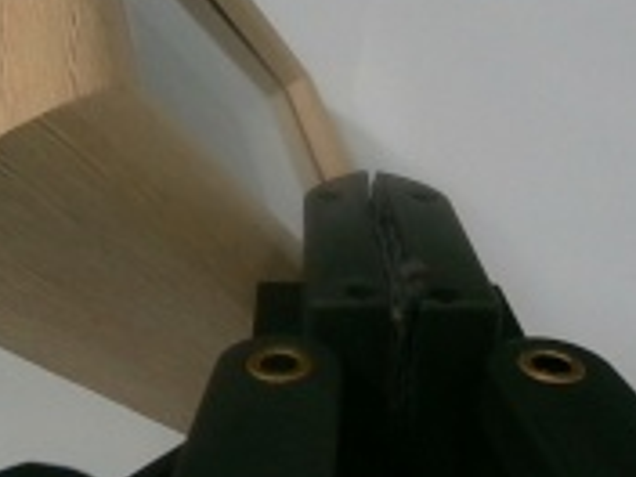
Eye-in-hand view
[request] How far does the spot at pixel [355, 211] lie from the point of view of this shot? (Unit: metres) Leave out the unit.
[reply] 0.10
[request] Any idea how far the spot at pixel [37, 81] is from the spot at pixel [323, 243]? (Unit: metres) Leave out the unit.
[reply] 0.04
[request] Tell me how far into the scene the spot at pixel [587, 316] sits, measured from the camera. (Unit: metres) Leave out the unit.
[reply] 0.19
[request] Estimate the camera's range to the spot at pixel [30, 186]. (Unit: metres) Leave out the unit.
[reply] 0.06
